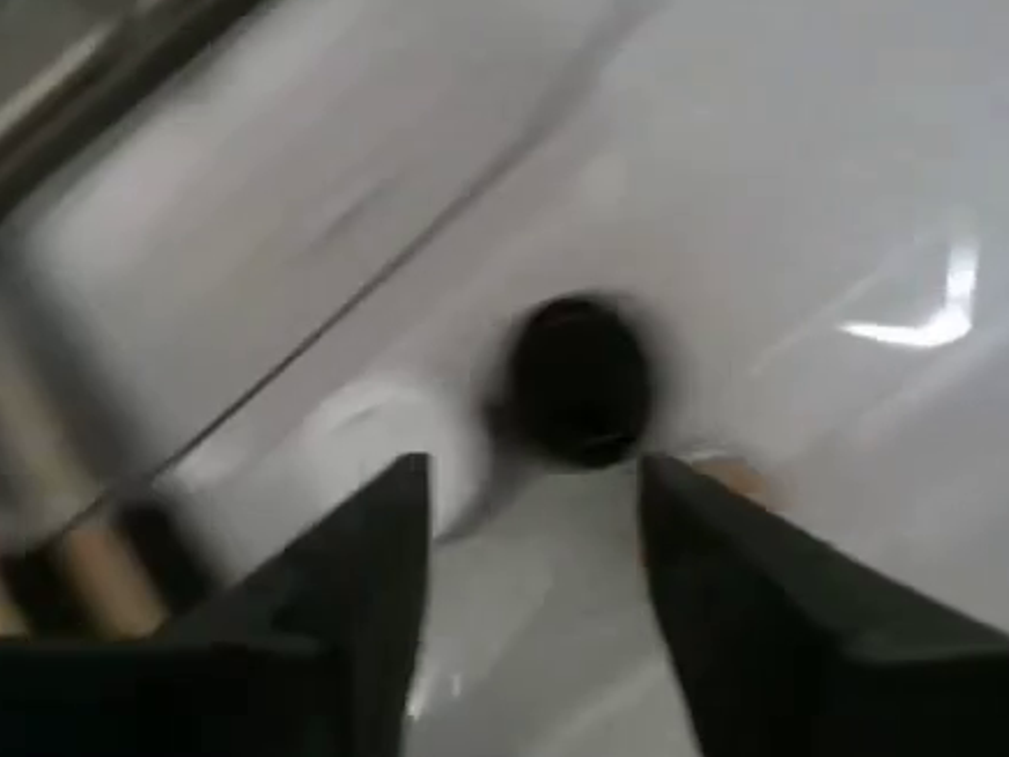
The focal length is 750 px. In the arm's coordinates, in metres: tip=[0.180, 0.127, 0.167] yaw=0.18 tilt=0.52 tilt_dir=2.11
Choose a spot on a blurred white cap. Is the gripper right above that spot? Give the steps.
Blurred white cap: pixel (373, 438)
Going straight down, the gripper lands at: (595, 473)
Error right in the image: about -0.088 m
Error up in the image: about 0.013 m
Image right, in the arm's axes = (cos(yaw), sin(yaw)) = (cos(0.18), sin(0.18)) = (0.984, 0.179)
Image up, in the arm's axes = (-sin(yaw), cos(yaw)) = (-0.179, 0.984)
Move = error right * image right + error up * image up = -0.088 * (0.984, 0.179) + 0.013 * (-0.179, 0.984) = (-0.089, -0.003) m
Target = tip + move = (0.180, 0.127) + (-0.089, -0.003) = (0.091, 0.124) m
Distance to move = sqrt((-0.089)^2 + (-0.003)^2) = 0.089 m
Lined up (within 0.02 m)? 0.089 >= 0.02, so no
